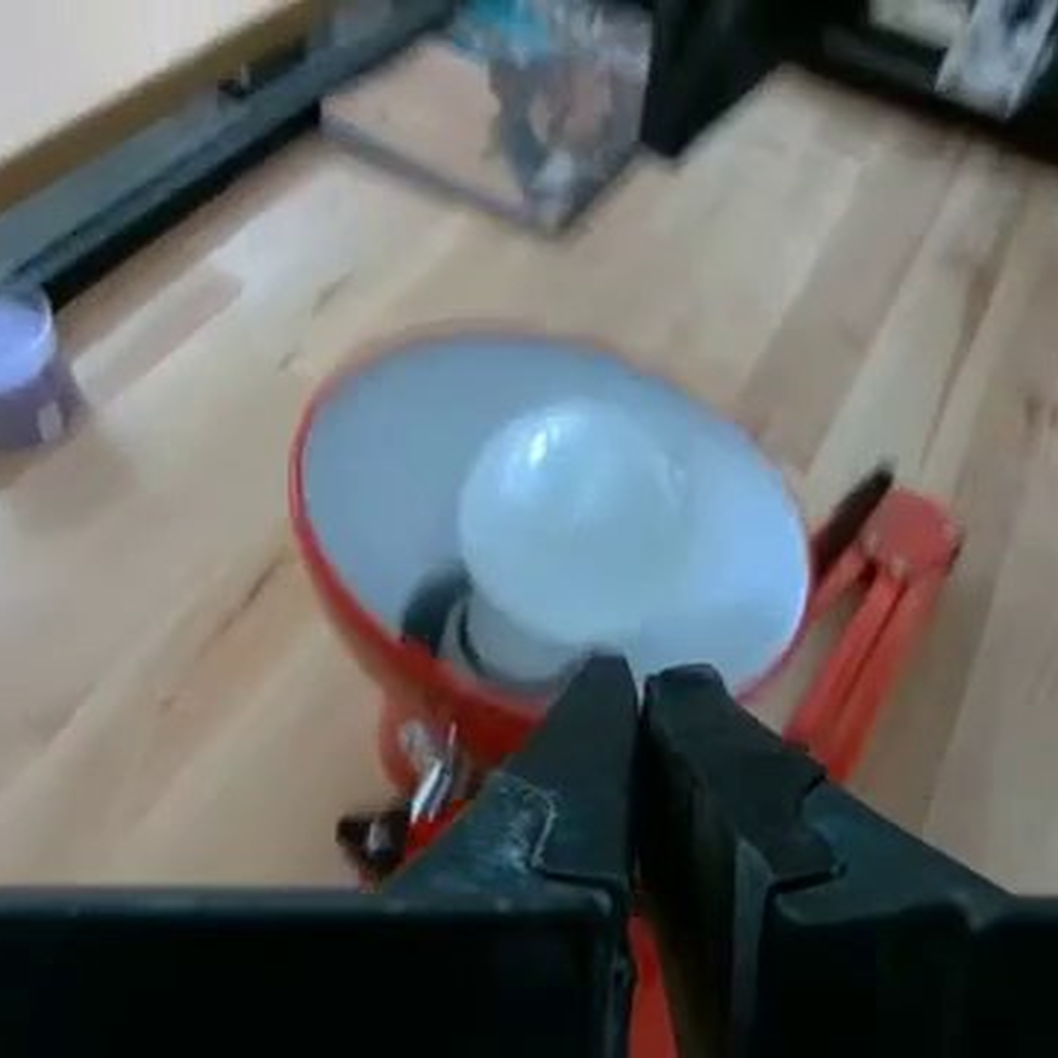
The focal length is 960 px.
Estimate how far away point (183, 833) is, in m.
0.292
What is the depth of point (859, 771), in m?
0.329
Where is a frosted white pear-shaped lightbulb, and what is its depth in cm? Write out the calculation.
Pixel: (577, 489)
Edge pixels: (487, 443), (666, 605)
Apparent span = sqrt((666 - 487)**2 + (605 - 443)**2) = 241 px
True span ~ 5.5 cm
Depth = focal length * true span / apparent span = 960 * 5.5 / 241 = 21.9 cm
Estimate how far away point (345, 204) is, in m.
0.480
